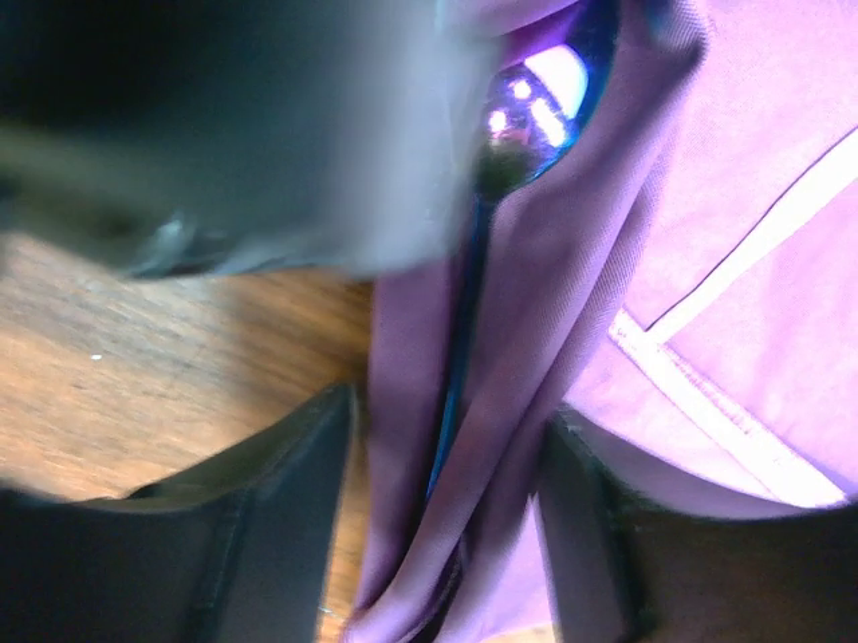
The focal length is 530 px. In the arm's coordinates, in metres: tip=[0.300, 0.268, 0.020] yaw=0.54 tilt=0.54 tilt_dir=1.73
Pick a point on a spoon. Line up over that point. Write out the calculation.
Spoon: pixel (543, 99)
Where the gripper would land: (434, 393)
Gap right in the image ~ 0.023 m
Gap up in the image ~ 0.076 m
Image right, in the arm's axes = (cos(yaw), sin(yaw)) = (cos(0.54), sin(0.54)) = (0.858, 0.514)
Image up, in the arm's axes = (-sin(yaw), cos(yaw)) = (-0.514, 0.858)
Move = gap right * image right + gap up * image up = 0.023 * (0.858, 0.514) + 0.076 * (-0.514, 0.858) = (-0.019, 0.077) m
Goal = tip + move = (0.300, 0.268) + (-0.019, 0.077) = (0.281, 0.345) m
Length of the move = sqrt((-0.019)**2 + 0.077**2) = 0.079 m
Lined up before moving (within 0.02 m)? 0.079 >= 0.02, so no
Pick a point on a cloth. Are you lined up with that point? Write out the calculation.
Cloth: pixel (731, 94)
Where the gripper would land: (434, 393)
Gap right in the image ~ 0.080 m
Gap up in the image ~ 0.078 m
Image right, in the arm's axes = (cos(yaw), sin(yaw)) = (cos(0.54), sin(0.54)) = (0.858, 0.514)
Image up, in the arm's axes = (-sin(yaw), cos(yaw)) = (-0.514, 0.858)
Move = gap right * image right + gap up * image up = 0.080 * (0.858, 0.514) + 0.078 * (-0.514, 0.858) = (0.029, 0.108) m
Goal = tip + move = (0.300, 0.268) + (0.029, 0.108) = (0.329, 0.376) m
Length of the move = sqrt(0.029**2 + 0.108**2) = 0.112 m
Lined up (within 0.02 m)? 0.112 >= 0.02, so no
